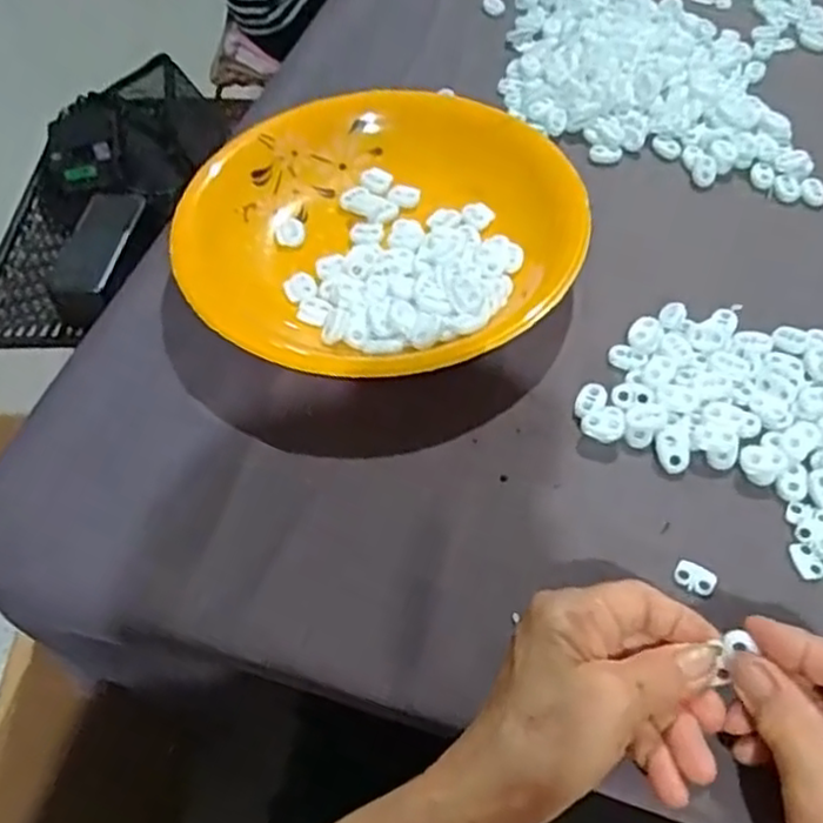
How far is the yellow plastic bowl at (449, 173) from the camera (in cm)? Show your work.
Edges: (169, 232), (591, 232)
Real size ~ 25.8 cm
Size in the image = 591 - 169 = 422 px
Focal length ~ 810 px
Distance from the camera = focal length * real size / size in the image = 810 * 25.8 / 422 = 49.5 cm
